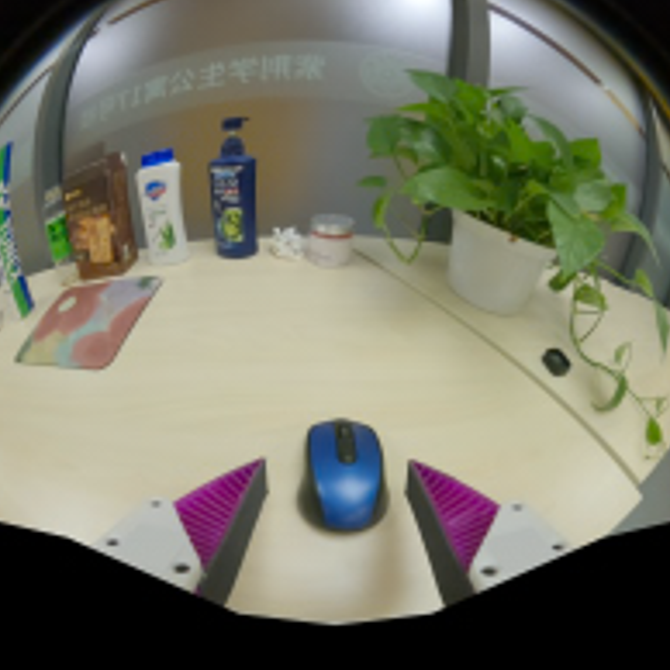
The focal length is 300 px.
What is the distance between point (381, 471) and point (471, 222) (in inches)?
12.95

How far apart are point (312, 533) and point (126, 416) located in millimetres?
202

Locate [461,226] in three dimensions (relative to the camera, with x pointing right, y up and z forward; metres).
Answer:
(0.177, 0.156, 0.383)

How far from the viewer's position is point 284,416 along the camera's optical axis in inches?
10.02

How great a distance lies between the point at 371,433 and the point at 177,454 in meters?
0.160

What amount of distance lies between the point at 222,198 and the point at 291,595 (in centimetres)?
48.4

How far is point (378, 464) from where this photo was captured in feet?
0.621

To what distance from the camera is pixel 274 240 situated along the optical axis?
1.601 feet

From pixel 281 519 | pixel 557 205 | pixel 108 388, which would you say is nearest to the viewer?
pixel 281 519

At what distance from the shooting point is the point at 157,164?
0.346 meters

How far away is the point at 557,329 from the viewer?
0.411 meters

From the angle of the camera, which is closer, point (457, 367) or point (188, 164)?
point (457, 367)

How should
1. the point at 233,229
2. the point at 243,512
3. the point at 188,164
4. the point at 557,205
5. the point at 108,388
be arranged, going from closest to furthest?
the point at 243,512 < the point at 557,205 < the point at 108,388 < the point at 233,229 < the point at 188,164

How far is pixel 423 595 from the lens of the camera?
139 millimetres

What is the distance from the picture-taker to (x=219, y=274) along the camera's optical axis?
437mm

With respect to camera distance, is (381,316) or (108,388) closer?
(108,388)

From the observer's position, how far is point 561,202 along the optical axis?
0.213 meters

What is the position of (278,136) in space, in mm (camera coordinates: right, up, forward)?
(-115, 408, 512)

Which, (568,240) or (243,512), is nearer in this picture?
(243,512)

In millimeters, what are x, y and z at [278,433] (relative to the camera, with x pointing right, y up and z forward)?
(-48, -81, 240)

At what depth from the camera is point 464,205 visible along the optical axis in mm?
241

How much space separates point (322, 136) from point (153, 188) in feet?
1.143

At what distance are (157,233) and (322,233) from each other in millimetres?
275
